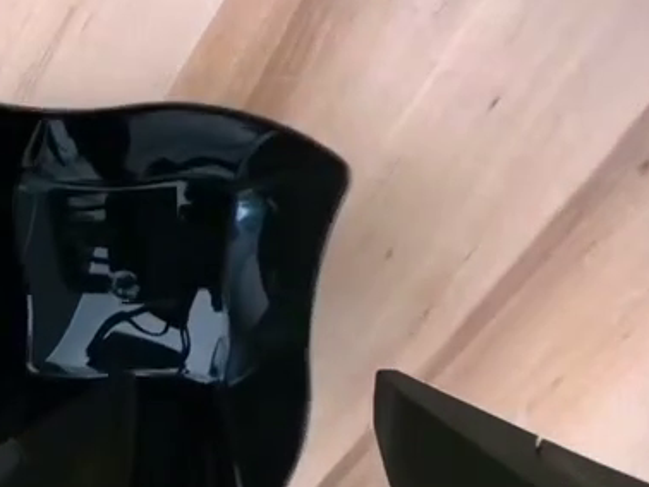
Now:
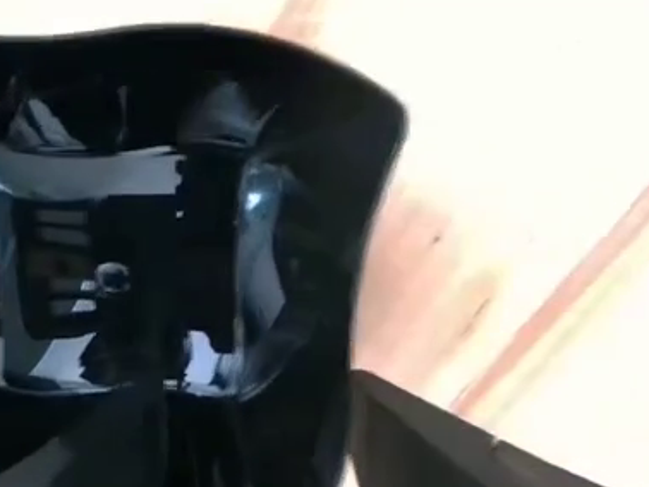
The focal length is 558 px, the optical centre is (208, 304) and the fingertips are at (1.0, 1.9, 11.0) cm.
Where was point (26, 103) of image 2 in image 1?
[61, 149]
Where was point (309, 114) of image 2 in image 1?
[283, 160]
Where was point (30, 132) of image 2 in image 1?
[59, 167]
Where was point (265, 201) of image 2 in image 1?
[252, 215]
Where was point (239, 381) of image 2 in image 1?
[227, 369]
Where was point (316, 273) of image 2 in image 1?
[291, 284]
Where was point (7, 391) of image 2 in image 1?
[32, 373]
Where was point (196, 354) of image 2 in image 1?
[193, 347]
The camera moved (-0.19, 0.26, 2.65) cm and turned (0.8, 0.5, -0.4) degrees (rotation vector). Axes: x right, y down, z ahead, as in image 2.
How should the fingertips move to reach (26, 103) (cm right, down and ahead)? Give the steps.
Same point in image 1: (61, 149)
Lens distortion: small
Without the rotation = (61, 149) rotated by (-0.8, -0.5, 0.4) degrees = (57, 156)
Disparity in y = 156 − 103 = 53 px
Pixels from centre = 156 − 304 = -148 px
Depth = (focal length × move down − pixels from centre × move ahead) ÷ disparity = (558 × 0.26 − (-148) × 2.65) ÷ 53 = (145.08 − (-392.2)) ÷ 53 = 537.28 ÷ 53 = 10.1 cm
Right of the camera = (x − centre x) × depth ÷ focal length = (26 − 208) × 10.1 ÷ 558 = -3.3 cm
Down from the camera = (y − centre y) × depth ÷ focal length = (103 − 304) × 10.1 ÷ 558 = -3.6 cm
From the fingertips = (right, down, depth) − fingertips = (-3.3, -3.6, 10.1) − (1.0, 1.9, 11.0) = (-4.3, -5.5, -0.9) cm
Between the fingers? no
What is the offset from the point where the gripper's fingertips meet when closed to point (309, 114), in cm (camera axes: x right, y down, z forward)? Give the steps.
Same point in image 1: (283, 160)
Lens distortion: small
Without the rotation = (283, 160) rotated by (-0.8, -0.5, 0.4) degrees = (279, 169)
Disparity in y = 169 − 114 = 55 px
Pixels from centre = 169 − 304 = -135 px
Depth = (focal length × move down − pixels from centre × move ahead) ÷ disparity = (558 × 0.26 − (-135) × 2.65) ÷ 55 = (145.08 − (-357.75)) ÷ 55 = 502.83 ÷ 55 = 9.1 cm
Right of the camera = (x − centre x) × depth ÷ focal length = (309 − 208) × 9.1 ÷ 558 = 1.6 cm
Down from the camera = (y − centre y) × depth ÷ focal length = (114 − 304) × 9.1 ÷ 558 = -3.1 cm
From the fingertips = (right, down, depth) − fingertips = (1.6, -3.1, 9.1) − (1.0, 1.9, 11.0) = (0.6, -5.0, -1.9) cm
Between the fingers? no
